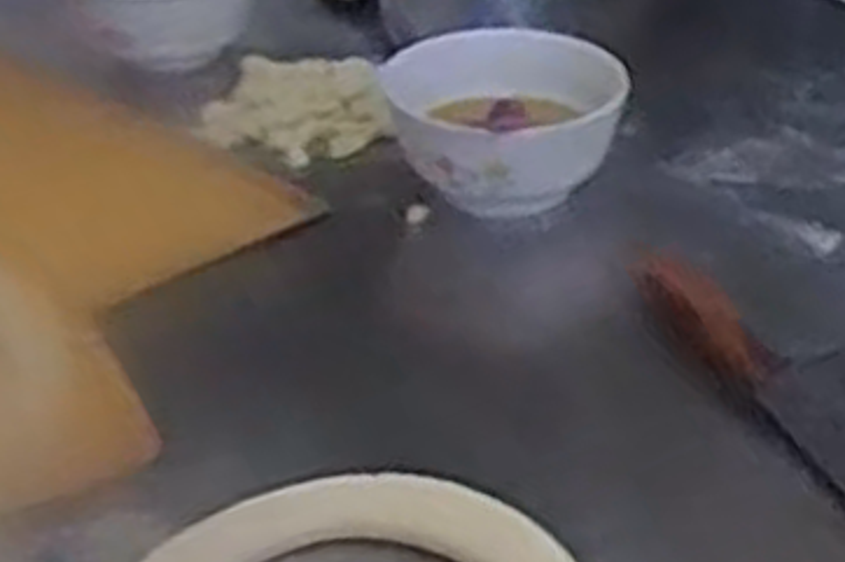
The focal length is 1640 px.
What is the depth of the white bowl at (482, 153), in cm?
103.8
